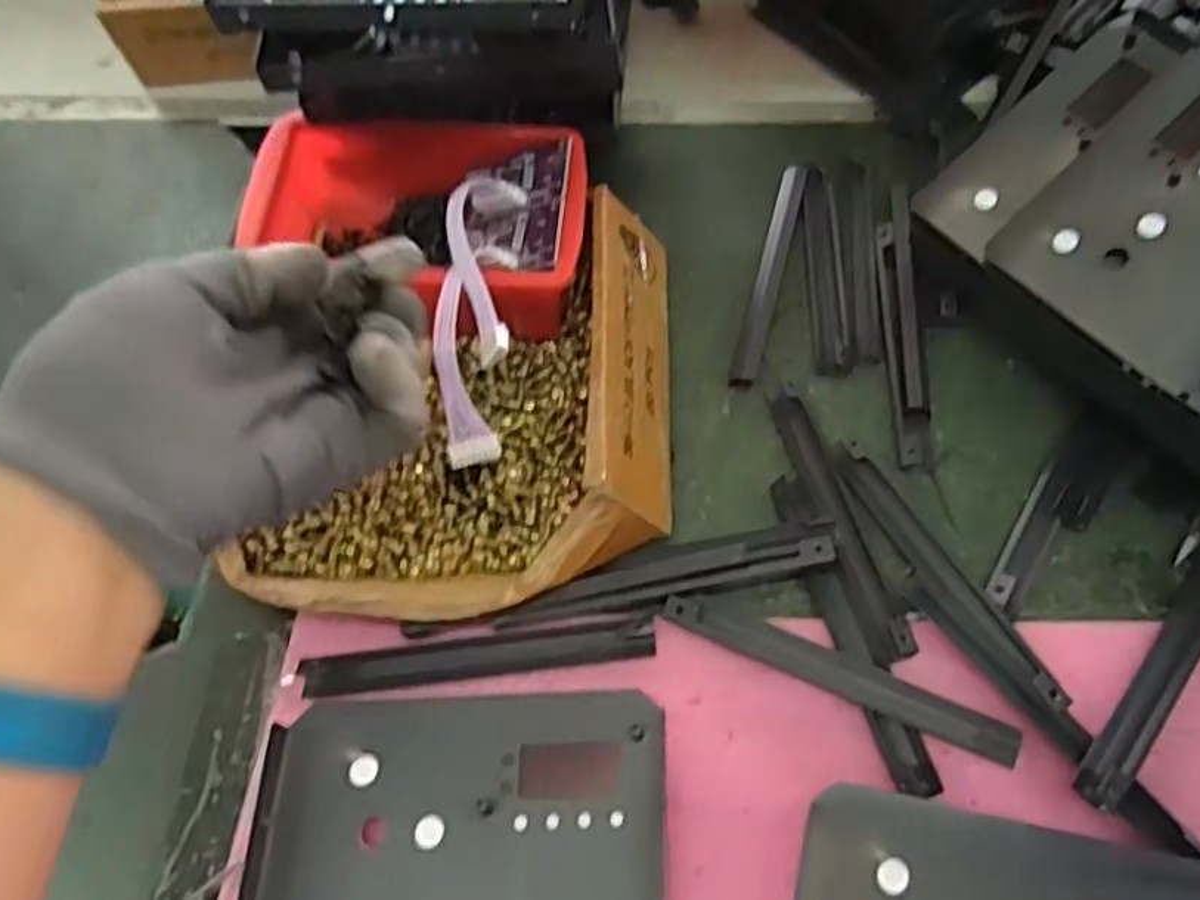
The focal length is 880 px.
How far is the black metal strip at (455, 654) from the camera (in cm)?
37.4
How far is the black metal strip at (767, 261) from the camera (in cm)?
47.5
